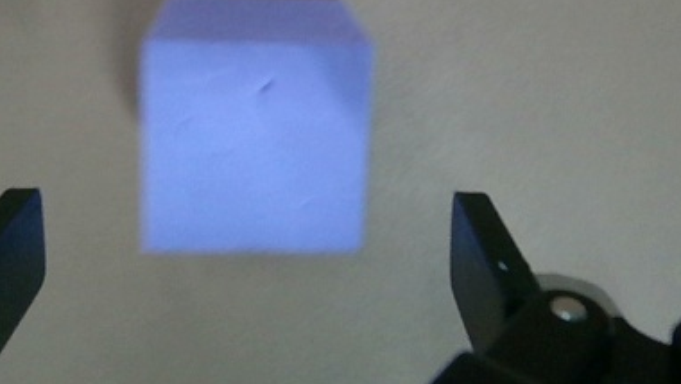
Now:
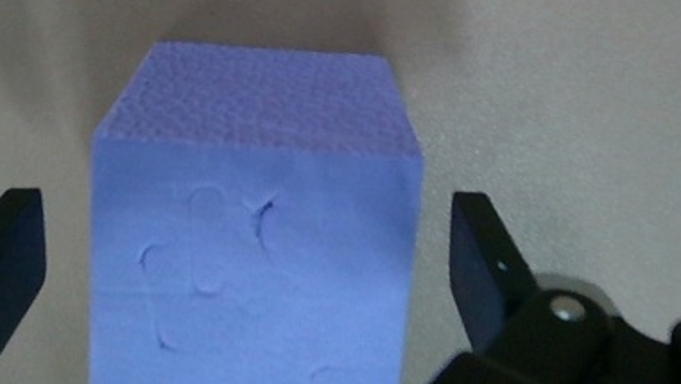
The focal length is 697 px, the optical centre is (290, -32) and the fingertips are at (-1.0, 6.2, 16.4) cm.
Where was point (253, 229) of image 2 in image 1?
[257, 104]
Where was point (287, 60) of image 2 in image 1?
[270, 2]
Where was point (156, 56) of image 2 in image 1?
[173, 2]
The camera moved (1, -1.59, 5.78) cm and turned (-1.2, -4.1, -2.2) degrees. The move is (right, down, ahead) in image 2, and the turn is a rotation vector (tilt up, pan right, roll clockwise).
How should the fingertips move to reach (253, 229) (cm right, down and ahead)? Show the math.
Same point in image 1: (257, 104)
Lens distortion: small
With the camera's turn undone = (257, 104) rotated by (1.2, 4.1, 2.2) degrees = (302, 88)
Parallax in y = 88 - 229 = -141 px
Pixels from centre = 88 - (-32) = 120 px
Depth = (focal length · move down - pixels from centre · move ahead) / parallax = (697 · (-1.59) - 120 · 5.78) / (-141) = (-1108.23 - 693.6) / (-141) = -1801.83 / (-141) = 12.8 cm
Right of the camera = (x - centre x) · depth / focal length = (253 - 290) · 12.8 / 697 = -0.7 cm
Down from the camera = (y - centre y) · depth / focal length = (229 - (-32)) · 12.8 / 697 = 4.8 cm
Offset = (right, down, depth) - fingertips = (-0.7, 4.8, 12.8) - (-1.0, 6.2, 16.4) = (0.3, -1.4, -3.6) cm
Is that point where the fingertips would close? maybe
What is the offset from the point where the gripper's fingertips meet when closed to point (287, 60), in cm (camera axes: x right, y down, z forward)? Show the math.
Same point in image 1: (270, 2)
Lens distortion: small
With the camera's turn undone = (270, 2) rotated by (1.2, 4.1, 2.2) degrees = (319, -12)
Parallax in y = -12 - 60 = -72 px
Pixels from centre = -12 - (-32) = 20 px
Depth = (focal length · move down - pixels from centre · move ahead) / parallax = (697 · (-1.59) - 20 · 5.78) / (-72) = (-1108.23 - 115.6) / (-72) = -1223.83 / (-72) = 17.0 cm
Right of the camera = (x - centre x) · depth / focal length = (287 - 290) · 17.0 / 697 = -0.1 cm
Down from the camera = (y - centre y) · depth / focal length = (60 - (-32)) · 17.0 / 697 = 2.2 cm
Offset = (right, down, depth) - fingertips = (-0.1, 2.2, 17.0) - (-1.0, 6.2, 16.4) = (0.9, -4.0, 0.6) cm
Is that point where the fingertips would close? no
